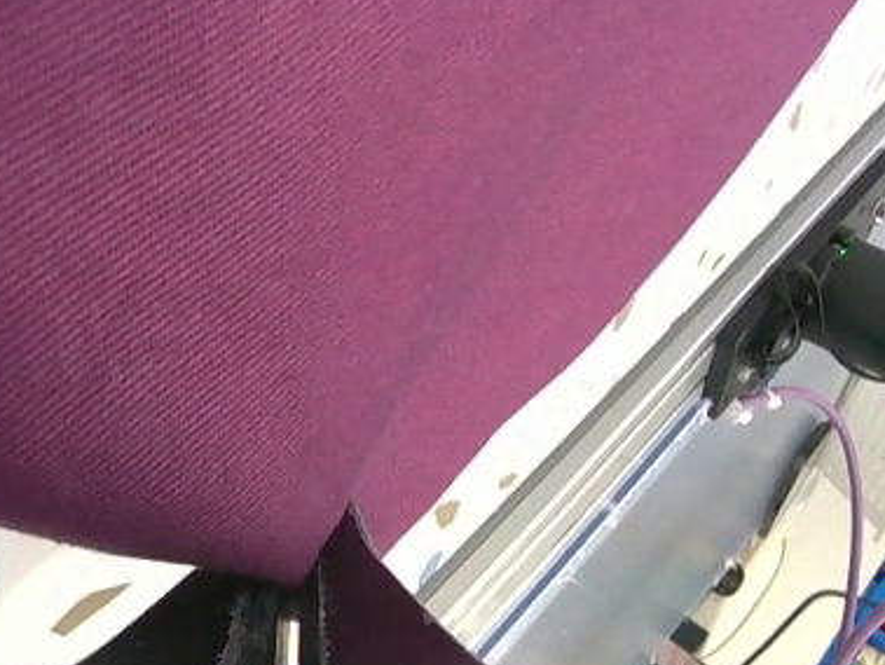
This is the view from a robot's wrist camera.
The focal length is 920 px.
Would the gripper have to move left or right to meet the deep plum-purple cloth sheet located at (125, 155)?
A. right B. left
B.
